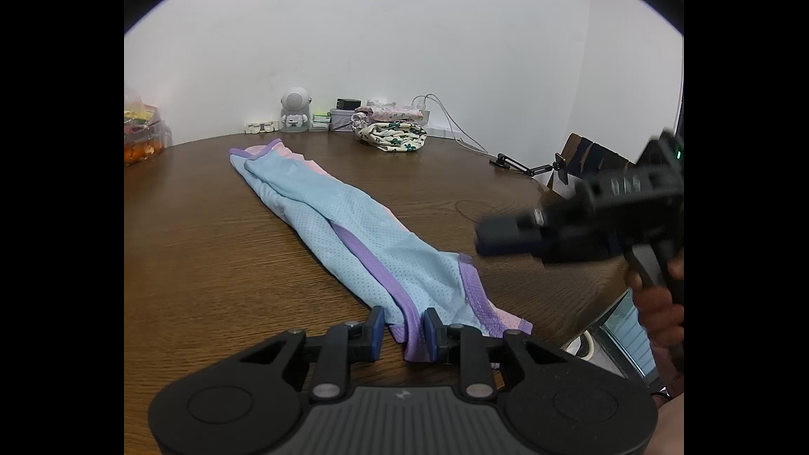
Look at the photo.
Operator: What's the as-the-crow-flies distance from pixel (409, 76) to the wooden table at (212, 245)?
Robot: 78.5 centimeters.
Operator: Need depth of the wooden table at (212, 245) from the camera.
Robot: 20.4 centimeters.
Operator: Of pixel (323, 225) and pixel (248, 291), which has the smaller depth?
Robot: Pixel (248, 291).
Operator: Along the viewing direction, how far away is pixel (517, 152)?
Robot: 106.0 centimeters.
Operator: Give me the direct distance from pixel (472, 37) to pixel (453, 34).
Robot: 7.9 centimeters.
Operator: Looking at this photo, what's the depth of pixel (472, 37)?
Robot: 67.2 centimeters.
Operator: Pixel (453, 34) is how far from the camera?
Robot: 65.2 centimeters.
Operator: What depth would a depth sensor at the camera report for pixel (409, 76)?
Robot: 71.1 centimeters.
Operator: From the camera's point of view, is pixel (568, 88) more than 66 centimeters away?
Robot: Yes.
